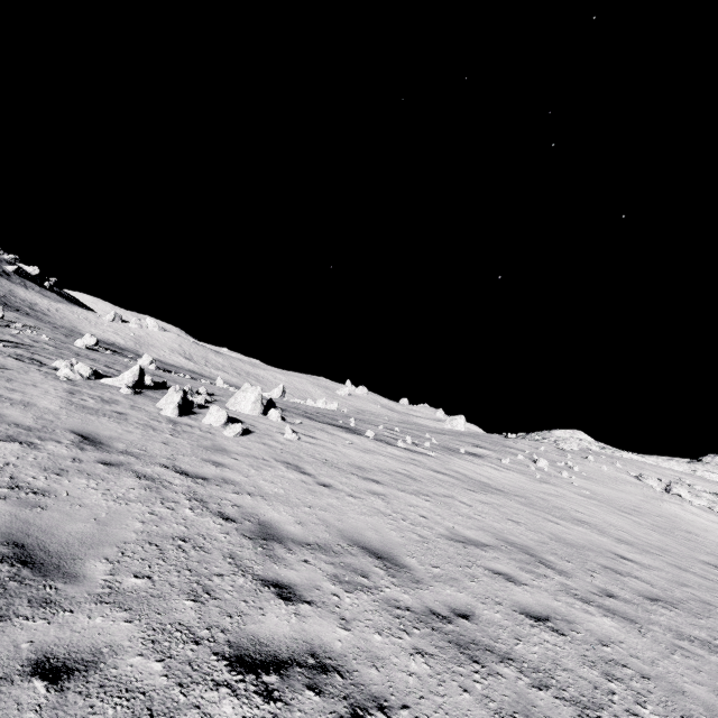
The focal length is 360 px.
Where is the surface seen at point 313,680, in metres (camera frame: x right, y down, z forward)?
(-0.37, 2.61, 2.91)

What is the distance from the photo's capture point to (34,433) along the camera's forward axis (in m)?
6.34

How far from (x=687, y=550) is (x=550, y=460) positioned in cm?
1070

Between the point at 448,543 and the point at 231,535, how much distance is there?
4128 mm

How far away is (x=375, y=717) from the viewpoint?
2746 millimetres

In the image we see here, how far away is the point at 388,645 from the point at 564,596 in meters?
4.17

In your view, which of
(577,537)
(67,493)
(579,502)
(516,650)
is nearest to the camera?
(516,650)

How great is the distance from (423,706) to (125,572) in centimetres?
298

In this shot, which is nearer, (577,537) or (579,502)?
(577,537)

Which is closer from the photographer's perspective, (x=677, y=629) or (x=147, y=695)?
(x=147, y=695)

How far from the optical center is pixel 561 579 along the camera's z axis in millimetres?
6746

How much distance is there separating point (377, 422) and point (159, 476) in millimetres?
19237

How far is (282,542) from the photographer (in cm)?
502

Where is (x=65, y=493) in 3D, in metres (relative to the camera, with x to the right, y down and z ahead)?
(-3.78, 1.73, 4.63)

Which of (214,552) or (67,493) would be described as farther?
(67,493)

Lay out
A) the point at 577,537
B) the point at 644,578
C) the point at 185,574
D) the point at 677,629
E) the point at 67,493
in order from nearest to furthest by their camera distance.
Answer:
the point at 185,574
the point at 67,493
the point at 677,629
the point at 644,578
the point at 577,537

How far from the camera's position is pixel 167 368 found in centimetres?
4116

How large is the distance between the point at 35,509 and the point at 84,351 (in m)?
27.2

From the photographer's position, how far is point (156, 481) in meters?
5.77

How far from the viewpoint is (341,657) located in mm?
3238

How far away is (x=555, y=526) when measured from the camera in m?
10.6

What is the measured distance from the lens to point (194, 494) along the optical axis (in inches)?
225

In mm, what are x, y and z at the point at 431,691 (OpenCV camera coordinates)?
(637, 2926, 3158)
